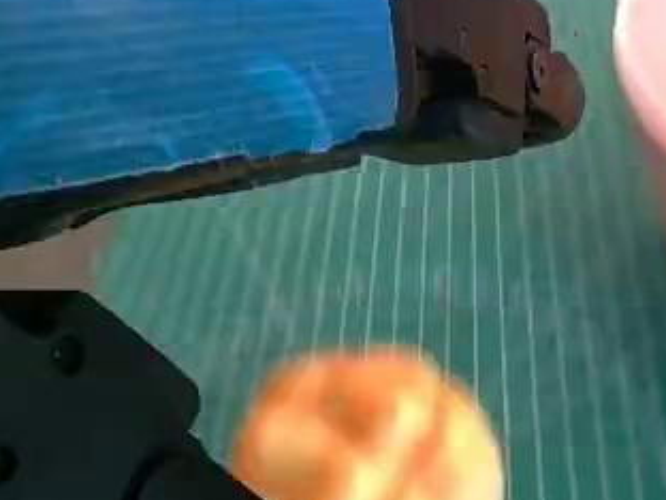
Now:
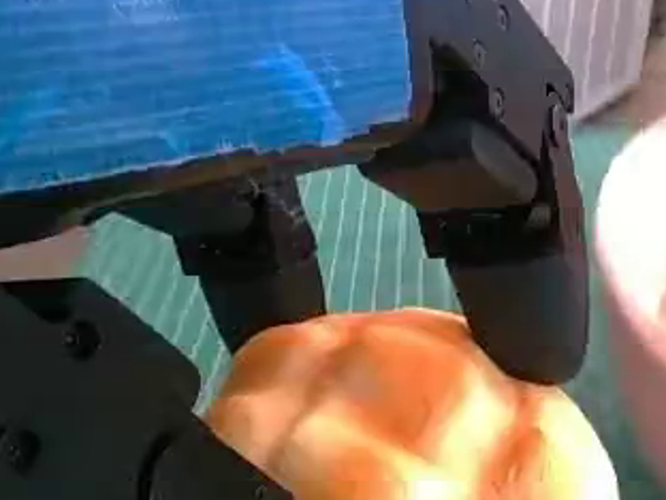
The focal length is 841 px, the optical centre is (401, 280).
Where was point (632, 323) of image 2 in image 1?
[639, 125]
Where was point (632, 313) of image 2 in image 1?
[638, 115]
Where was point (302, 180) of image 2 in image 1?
hidden
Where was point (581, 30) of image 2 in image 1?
out of view
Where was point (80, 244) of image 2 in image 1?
hidden
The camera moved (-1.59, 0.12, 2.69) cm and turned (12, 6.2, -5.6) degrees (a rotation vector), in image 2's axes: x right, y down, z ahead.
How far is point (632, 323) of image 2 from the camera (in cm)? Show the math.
Same point in image 1: (639, 125)
Lens distortion: small
Corrected for the turn = (639, 125) rotated by (-12, -6.2, 5.6) degrees = (546, 323)
Disparity in x = 546 − 632 = -86 px
Pixels from centre = 546 − 401 = 145 px
Depth = (focal length × move right − pixels from centre × move ahead) ÷ disparity = (841 × (-1.59) − 145 × 2.69) ÷ (-86) = (-1337.19 − 390.05) ÷ (-86) = -1727.24 ÷ (-86) = 20.1 cm
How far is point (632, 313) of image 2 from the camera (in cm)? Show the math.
Same point in image 1: (638, 115)
Lens distortion: small
Corrected for the turn = (638, 115) rotated by (-12, -6.2, 5.6) degrees = (545, 313)
Disparity in x = 545 − 632 = -87 px
Pixels from centre = 545 − 401 = 144 px
Depth = (focal length × move right − pixels from centre × move ahead) ÷ disparity = (841 × (-1.59) − 144 × 2.69) ÷ (-87) = (-1337.19 − 387.36) ÷ (-87) = -1724.55 ÷ (-87) = 19.8 cm
